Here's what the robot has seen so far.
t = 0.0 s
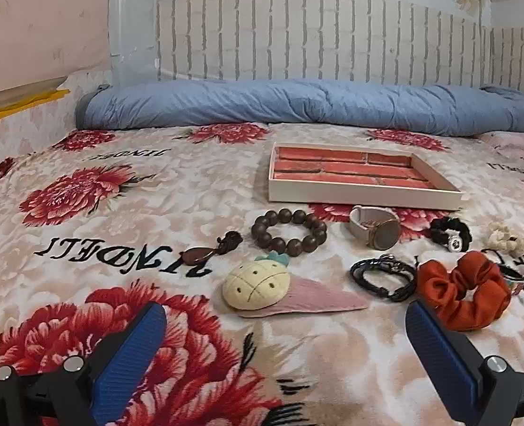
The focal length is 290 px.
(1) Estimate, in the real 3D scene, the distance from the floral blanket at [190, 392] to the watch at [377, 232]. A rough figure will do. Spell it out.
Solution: twenty-seven centimetres
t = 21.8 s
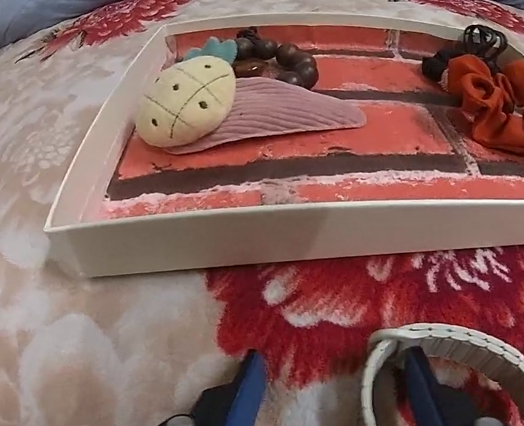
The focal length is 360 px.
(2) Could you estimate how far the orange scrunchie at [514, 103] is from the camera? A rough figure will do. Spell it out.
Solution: twenty centimetres
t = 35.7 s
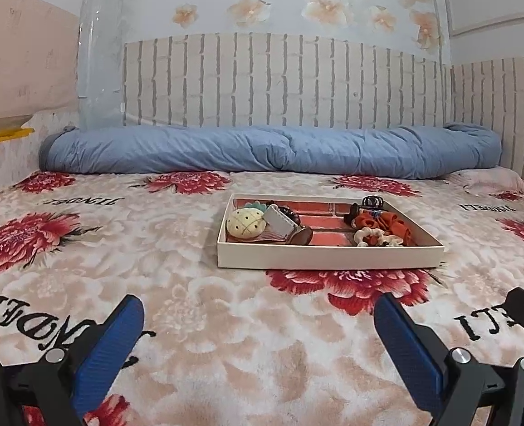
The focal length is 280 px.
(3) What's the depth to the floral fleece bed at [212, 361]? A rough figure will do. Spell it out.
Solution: twenty-one centimetres
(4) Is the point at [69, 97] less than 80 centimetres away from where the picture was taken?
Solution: no
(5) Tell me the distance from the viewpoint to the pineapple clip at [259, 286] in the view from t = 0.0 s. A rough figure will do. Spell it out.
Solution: twenty-three centimetres
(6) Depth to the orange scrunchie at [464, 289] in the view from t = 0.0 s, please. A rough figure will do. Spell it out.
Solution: twenty-two centimetres
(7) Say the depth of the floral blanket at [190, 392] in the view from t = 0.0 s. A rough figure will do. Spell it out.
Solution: seventeen centimetres
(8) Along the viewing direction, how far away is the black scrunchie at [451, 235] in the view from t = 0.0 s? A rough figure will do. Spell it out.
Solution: thirty-five centimetres
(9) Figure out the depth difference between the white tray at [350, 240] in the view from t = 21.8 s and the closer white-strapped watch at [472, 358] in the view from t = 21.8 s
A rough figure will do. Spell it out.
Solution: four centimetres
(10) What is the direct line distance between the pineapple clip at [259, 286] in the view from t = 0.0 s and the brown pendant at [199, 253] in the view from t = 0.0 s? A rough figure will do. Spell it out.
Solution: twelve centimetres
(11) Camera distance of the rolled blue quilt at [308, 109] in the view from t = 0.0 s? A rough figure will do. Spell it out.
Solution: ninety-eight centimetres
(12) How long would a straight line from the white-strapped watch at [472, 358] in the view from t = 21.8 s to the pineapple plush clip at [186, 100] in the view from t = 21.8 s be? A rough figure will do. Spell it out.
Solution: seventeen centimetres
